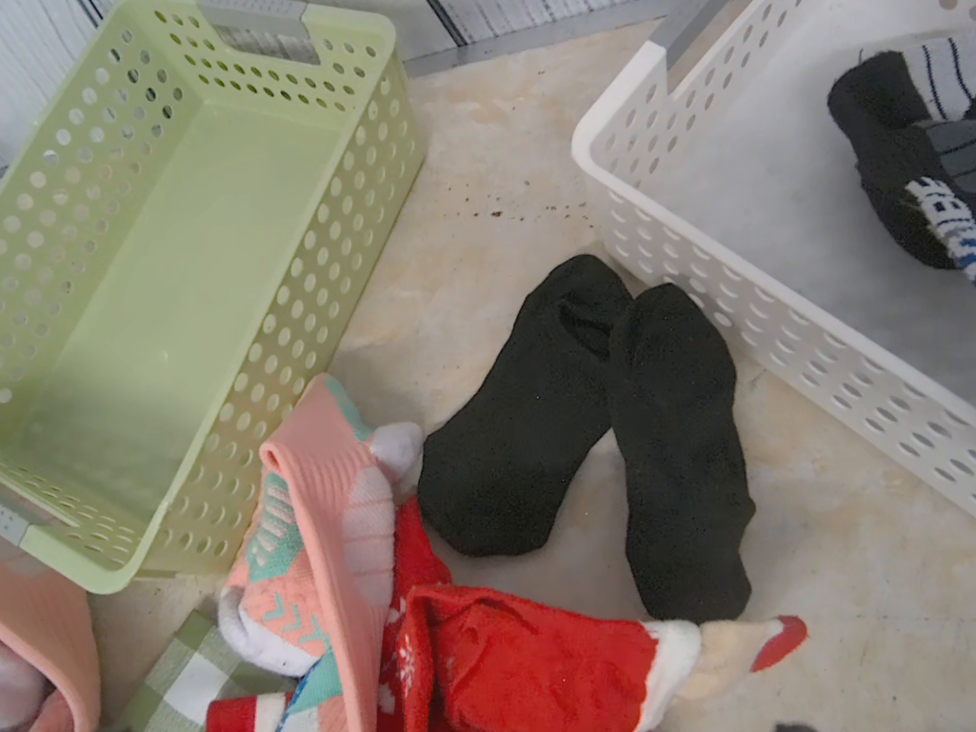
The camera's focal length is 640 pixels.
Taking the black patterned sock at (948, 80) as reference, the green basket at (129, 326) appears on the left side in the photo.
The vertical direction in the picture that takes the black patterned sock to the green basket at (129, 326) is down.
